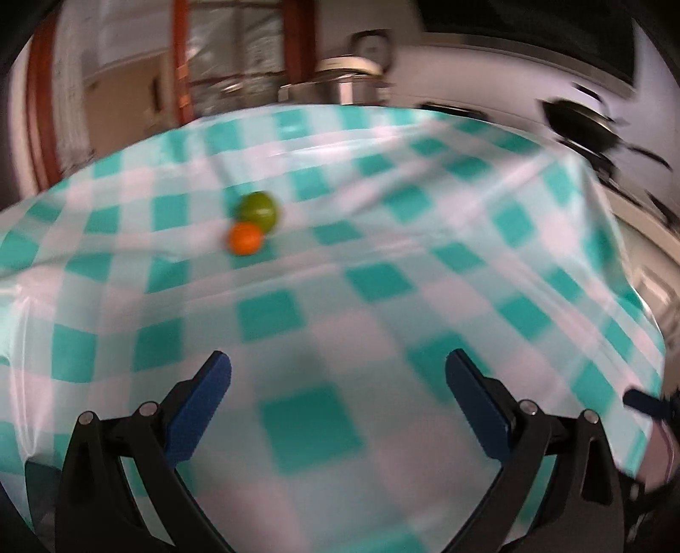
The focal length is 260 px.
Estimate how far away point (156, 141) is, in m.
0.285
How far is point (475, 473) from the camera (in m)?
0.116
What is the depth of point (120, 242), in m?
0.260
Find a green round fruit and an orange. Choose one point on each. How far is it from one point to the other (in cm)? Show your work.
Green round fruit: at (258, 208), depth ≈ 31.4 cm
Orange: at (244, 238), depth ≈ 29.0 cm
Gap across the image ≈ 4.4 cm
Depth gap = 31.4 - 29.0 = 2.4 cm
Total distance = √(gap across the image² + depth gap²) = √(4.4² + 2.4²) = 5.0 cm
